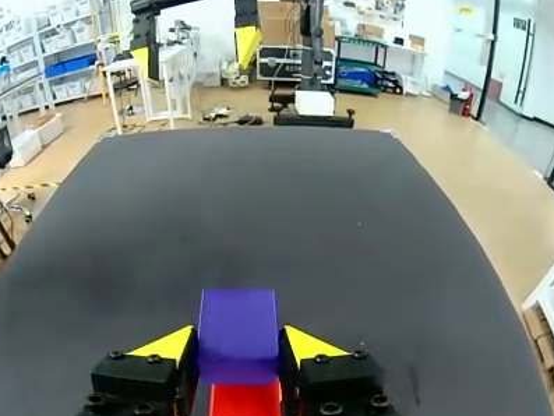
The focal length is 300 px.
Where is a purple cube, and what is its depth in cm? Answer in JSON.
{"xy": [236, 313], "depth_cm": 10.3}
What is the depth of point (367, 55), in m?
3.526
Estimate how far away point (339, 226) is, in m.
0.369
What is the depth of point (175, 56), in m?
1.952
